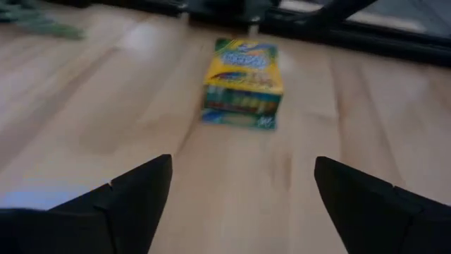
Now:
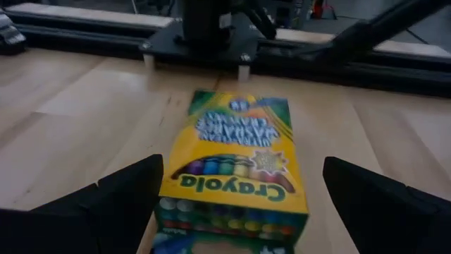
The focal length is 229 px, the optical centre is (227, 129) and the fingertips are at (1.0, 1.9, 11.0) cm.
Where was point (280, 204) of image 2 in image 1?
[268, 91]
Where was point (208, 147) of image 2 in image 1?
[229, 67]
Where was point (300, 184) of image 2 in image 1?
[280, 83]
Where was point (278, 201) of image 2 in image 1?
[268, 89]
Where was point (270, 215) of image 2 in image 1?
[264, 96]
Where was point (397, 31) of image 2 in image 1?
[365, 6]
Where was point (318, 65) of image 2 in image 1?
[308, 29]
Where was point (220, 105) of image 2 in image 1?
[235, 47]
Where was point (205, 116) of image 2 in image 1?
[226, 53]
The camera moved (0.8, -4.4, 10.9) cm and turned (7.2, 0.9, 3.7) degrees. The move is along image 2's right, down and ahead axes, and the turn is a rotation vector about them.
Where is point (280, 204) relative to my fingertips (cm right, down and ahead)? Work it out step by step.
Match in image 1: (268, 91)
Lens distortion: small
With the camera's turn undone = (268, 91) rotated by (-7.2, -0.9, -3.7) degrees = (262, 118)
Shift in y = 118 − 204 = -86 px
Pixels from centre = 118 − 129 = -11 px
Depth = (focal length × move down − pixels from centre × move ahead) / shift = (229 × (-4.4) − (-11) × 10.9) / (-86) = (-1007.6 − (-119.9)) / (-86) = -887.7 / (-86) = 10.3 cm
Right of the camera = (x − centre x) × depth / focal length = (280 − 227) × 10.3 / 229 = 2.4 cm
Down from the camera = (y − centre y) × depth / focal length = (204 − 129) × 10.3 / 229 = 3.4 cm
Offset = (right, down, depth) − fingertips = (2.4, 3.4, 10.3) − (1.0, 1.9, 11.0) = (1.4, 1.5, -0.7) cm
Is that point where the fingertips would close? maybe
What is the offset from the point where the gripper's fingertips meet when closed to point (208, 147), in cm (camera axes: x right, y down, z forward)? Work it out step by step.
Match in image 1: (229, 67)
Lens distortion: small
With the camera's turn undone = (229, 67) rotated by (-7.2, -0.9, -3.7) degrees = (222, 97)
Shift in y = 97 − 147 = -50 px
Pixels from centre = 97 − 129 = -32 px
Depth = (focal length × move down − pixels from centre × move ahead) / shift = (229 × (-4.4) − (-32) × 10.9) / (-50) = (-1007.6 − (-348.8)) / (-50) = -658.8 / (-50) = 13.2 cm
Right of the camera = (x − centre x) × depth / focal length = (208 − 227) × 13.2 / 229 = -1.1 cm
Down from the camera = (y − centre y) × depth / focal length = (147 − 129) × 13.2 / 229 = 1.0 cm
Offset = (right, down, depth) − fingertips = (-1.1, 1.0, 13.2) − (1.0, 1.9, 11.0) = (-2.1, -0.9, 2.2) cm
Is that point where the fingertips would close? no
